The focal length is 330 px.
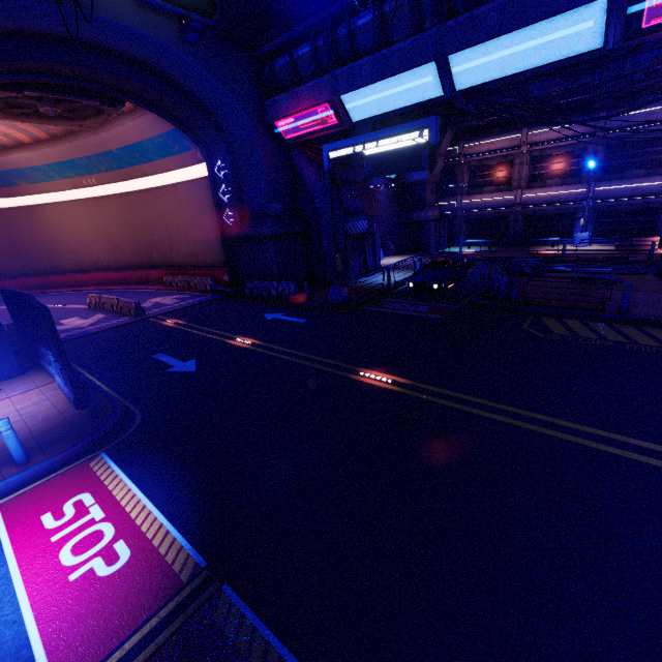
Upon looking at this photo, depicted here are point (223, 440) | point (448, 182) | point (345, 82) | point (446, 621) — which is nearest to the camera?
point (446, 621)

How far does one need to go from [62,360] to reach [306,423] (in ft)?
23.3

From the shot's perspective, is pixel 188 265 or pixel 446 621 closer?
pixel 446 621

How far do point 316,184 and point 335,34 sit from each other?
263 inches

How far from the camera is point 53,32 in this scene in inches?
504

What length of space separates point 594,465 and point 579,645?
10.3 feet

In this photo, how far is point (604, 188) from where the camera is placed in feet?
81.7

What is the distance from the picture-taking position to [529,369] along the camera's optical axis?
916 centimetres

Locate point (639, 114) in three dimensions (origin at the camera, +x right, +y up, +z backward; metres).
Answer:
(21.09, 14.80, -22.61)

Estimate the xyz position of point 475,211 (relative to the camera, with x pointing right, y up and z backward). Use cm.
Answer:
(1364, 1129, -3128)

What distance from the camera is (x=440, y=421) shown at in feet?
24.2

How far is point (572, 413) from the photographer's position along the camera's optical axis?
7.21m

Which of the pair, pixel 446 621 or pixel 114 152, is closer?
pixel 446 621

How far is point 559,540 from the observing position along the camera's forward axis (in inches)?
182

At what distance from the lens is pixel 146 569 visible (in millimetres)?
4777

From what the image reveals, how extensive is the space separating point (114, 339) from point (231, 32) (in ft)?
52.0

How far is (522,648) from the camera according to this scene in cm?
356

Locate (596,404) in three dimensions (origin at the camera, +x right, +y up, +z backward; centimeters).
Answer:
(594, -166, -741)

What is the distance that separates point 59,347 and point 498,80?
54.5 ft

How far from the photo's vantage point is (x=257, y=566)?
184 inches

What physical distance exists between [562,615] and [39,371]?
50.7ft

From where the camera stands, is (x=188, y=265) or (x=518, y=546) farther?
(x=188, y=265)

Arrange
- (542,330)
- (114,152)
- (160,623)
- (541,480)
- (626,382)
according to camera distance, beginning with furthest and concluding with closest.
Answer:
(114,152), (542,330), (626,382), (541,480), (160,623)
